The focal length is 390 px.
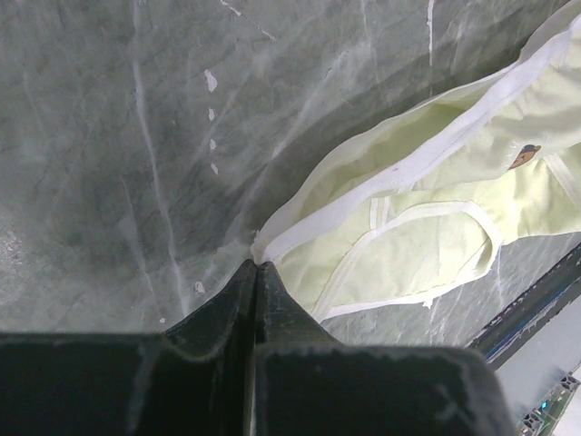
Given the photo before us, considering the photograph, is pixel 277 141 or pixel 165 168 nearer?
pixel 165 168

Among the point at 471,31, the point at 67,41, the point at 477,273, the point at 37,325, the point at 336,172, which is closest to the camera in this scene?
the point at 67,41

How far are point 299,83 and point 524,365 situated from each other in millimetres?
576

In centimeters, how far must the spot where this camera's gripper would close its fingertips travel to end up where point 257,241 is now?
1.0

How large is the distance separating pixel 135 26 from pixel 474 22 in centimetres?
15.2

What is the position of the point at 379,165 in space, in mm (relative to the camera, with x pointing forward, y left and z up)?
(167, -37, 22)

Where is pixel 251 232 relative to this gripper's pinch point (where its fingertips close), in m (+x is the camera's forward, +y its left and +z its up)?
(0.015, 0.005, 0.012)

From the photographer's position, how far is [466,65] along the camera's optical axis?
0.19 metres

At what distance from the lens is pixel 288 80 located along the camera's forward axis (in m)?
0.14

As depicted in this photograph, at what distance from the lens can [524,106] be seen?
19.6 centimetres

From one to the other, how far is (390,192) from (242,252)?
6.8cm

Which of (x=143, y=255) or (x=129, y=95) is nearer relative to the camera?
(x=129, y=95)

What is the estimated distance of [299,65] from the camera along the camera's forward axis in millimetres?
141

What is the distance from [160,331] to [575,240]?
0.44m

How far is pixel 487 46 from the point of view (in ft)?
0.64

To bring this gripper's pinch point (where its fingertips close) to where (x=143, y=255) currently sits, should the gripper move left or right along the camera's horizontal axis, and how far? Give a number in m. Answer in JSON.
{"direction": "left", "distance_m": 0.041}

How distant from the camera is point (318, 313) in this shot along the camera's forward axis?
0.21 metres

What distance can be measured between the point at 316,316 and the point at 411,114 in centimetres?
11.2

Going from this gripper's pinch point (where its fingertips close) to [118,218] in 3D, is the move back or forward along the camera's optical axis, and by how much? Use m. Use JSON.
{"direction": "back", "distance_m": 0.020}

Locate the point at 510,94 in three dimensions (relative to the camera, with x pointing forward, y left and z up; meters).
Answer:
(0.184, -0.102, 0.057)

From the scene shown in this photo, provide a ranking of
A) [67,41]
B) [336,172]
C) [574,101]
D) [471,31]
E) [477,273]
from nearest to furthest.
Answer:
[67,41]
[336,172]
[471,31]
[574,101]
[477,273]

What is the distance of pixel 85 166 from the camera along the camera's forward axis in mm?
116

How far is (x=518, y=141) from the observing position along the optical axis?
18.6 centimetres

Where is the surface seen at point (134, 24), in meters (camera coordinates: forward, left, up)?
(0.106, 0.043, 0.053)

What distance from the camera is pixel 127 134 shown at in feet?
0.39
